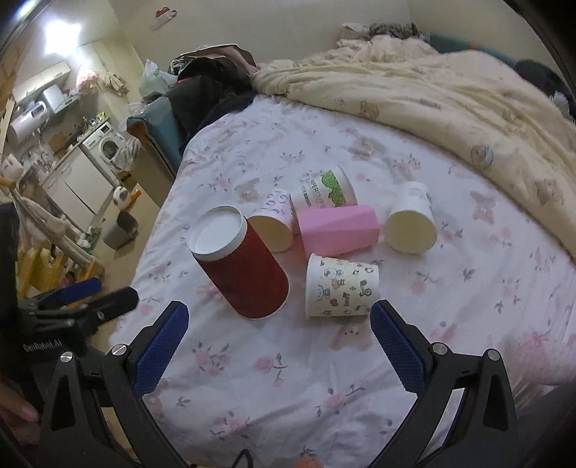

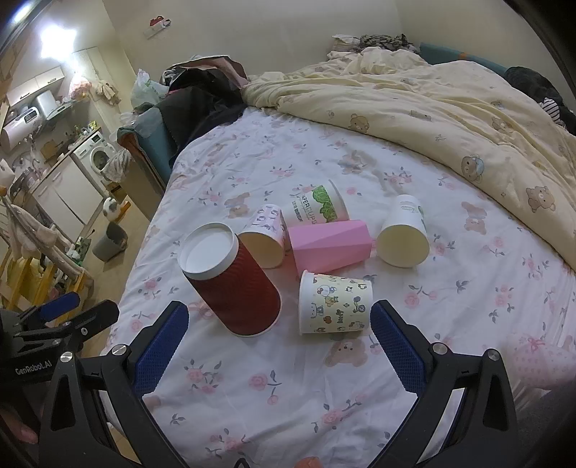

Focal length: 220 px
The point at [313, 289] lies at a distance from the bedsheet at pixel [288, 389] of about 4 inches.
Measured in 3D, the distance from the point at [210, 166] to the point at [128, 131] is 10 inches.
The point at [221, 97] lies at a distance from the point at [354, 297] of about 47 inches.
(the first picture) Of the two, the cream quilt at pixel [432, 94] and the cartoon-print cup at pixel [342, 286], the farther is the cream quilt.
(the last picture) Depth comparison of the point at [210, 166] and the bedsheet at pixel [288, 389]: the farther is the point at [210, 166].
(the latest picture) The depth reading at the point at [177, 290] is 12 inches.
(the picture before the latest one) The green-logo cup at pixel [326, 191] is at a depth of 11 inches.
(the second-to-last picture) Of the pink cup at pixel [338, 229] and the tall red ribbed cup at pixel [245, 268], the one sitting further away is the pink cup.
